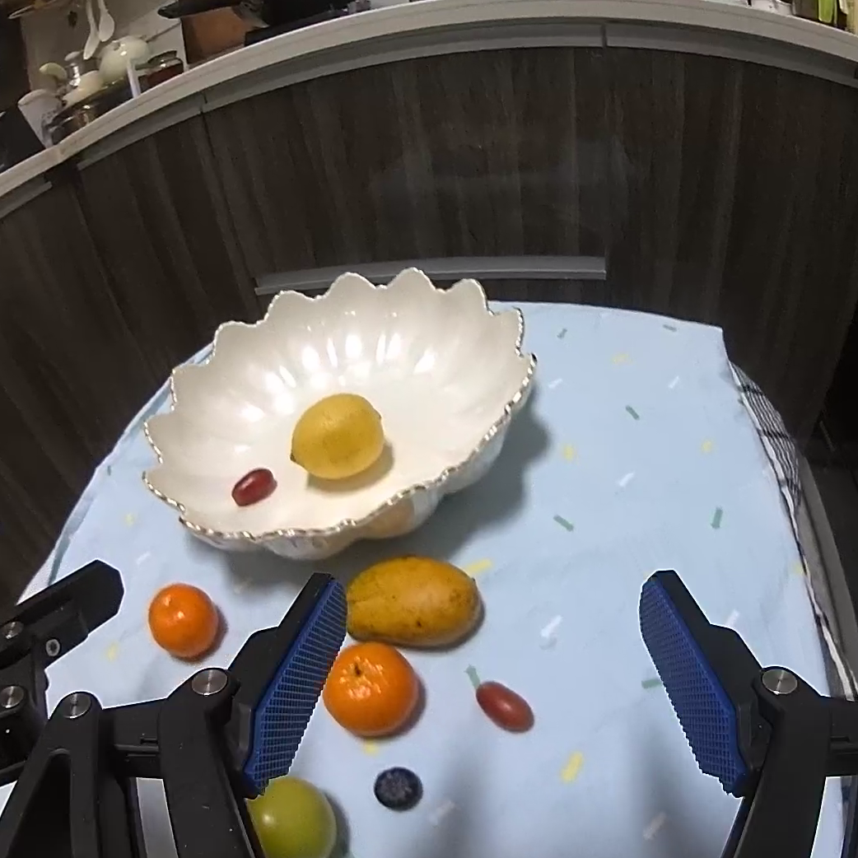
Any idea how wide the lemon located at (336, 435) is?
6.1 centimeters
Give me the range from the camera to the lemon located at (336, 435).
30.6 centimeters
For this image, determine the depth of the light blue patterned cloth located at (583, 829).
17.5 centimeters
